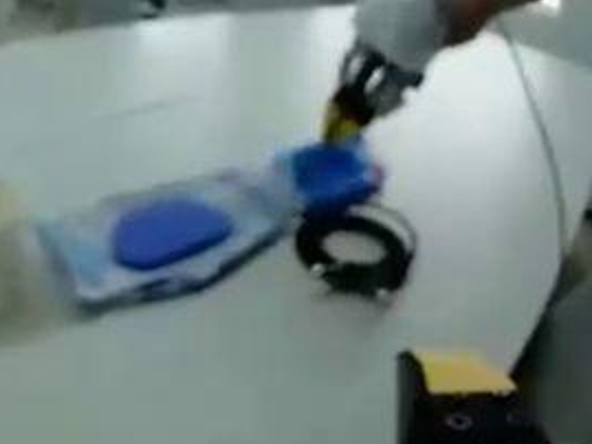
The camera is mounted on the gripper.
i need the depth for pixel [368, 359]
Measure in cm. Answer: 32.2 cm or so.
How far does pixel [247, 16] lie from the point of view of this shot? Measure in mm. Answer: The camera is 1379 mm from pixel [247, 16].
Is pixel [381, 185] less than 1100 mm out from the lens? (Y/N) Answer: Y
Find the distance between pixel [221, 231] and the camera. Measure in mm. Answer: It's about 400 mm away.
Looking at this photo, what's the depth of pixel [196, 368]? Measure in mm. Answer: About 291 mm from the camera.
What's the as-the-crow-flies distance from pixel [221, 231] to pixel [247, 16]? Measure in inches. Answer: Around 46.4 in, point to point.
